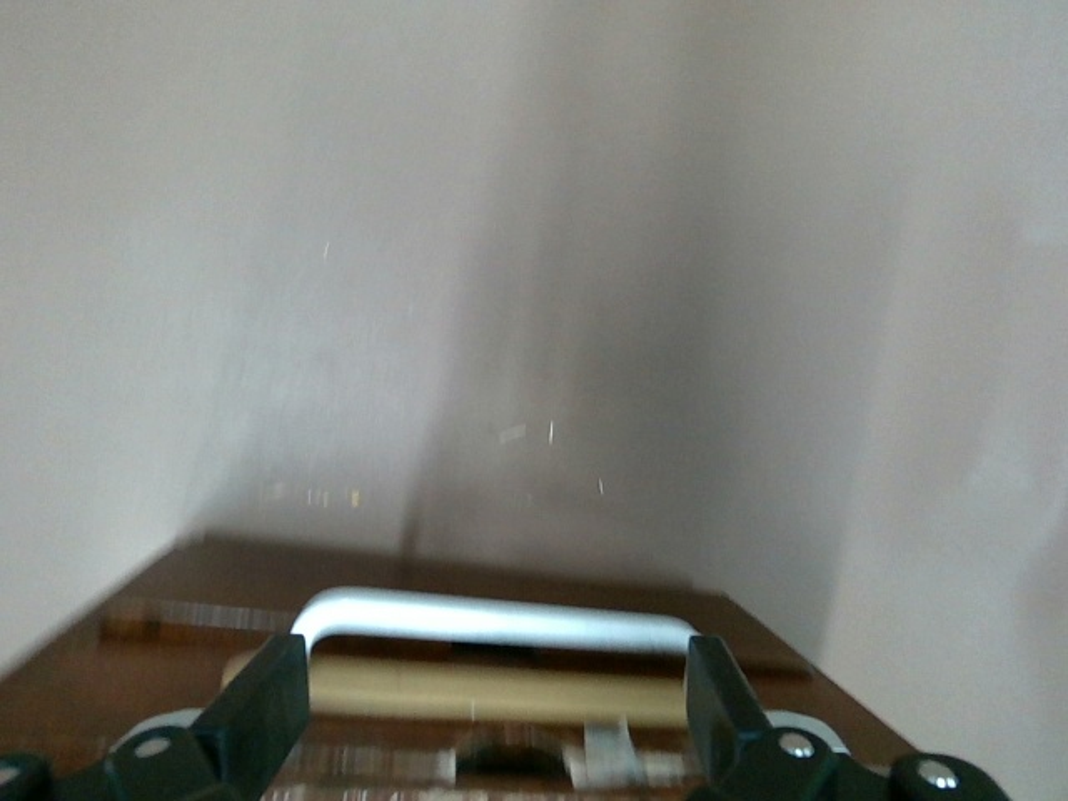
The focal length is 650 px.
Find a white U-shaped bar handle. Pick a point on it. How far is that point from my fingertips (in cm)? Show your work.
Where the fingertips would meet: at (498, 652), depth ≈ 16.4 cm
White U-shaped bar handle: at (346, 609), depth ≈ 23.8 cm
Forward = object depth - fingertip depth = 23.8 - 16.4 = 7.4 cm
Right of the fingertips ≈ -6.1 cm
Down from the fingertips ≈ 1.2 cm
Distance = √(forward² + right² + down²) = √(7.4² + (-6.1)² + 1.2²) = 9.7 cm
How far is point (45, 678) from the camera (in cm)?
21.6
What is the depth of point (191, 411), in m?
0.36
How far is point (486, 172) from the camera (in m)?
0.38
